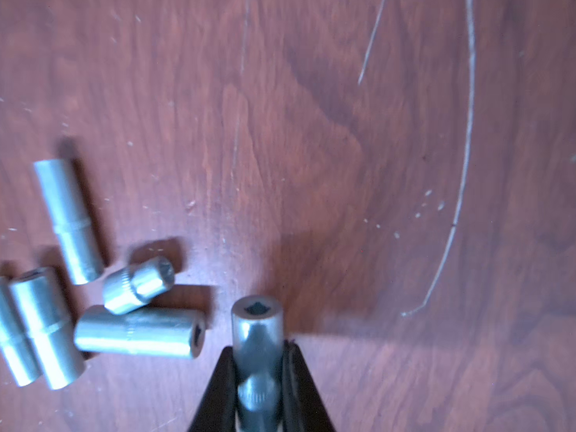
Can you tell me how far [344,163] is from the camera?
8.8 cm

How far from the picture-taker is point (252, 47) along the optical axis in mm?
81

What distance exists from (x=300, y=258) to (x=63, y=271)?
0.335 feet

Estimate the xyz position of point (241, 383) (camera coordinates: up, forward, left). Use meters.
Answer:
(-0.049, 0.081, 0.015)

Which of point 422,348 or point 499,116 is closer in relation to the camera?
point 499,116

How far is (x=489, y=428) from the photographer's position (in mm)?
110

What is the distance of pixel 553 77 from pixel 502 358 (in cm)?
8.7

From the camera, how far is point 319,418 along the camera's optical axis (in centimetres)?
6.5

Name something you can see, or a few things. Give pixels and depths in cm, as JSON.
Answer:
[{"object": "socket", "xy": [257, 319], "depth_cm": 7.6}]

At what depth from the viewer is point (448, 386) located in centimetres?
10.6

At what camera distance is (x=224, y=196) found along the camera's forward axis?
93 millimetres

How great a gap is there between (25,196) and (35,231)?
0.046ft

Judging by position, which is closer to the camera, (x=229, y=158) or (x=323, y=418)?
(x=323, y=418)

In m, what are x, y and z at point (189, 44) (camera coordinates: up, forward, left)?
(0.052, 0.082, 0.032)

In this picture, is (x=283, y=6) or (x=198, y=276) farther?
(x=198, y=276)

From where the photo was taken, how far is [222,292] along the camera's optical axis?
0.336 ft

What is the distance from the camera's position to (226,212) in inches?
3.72
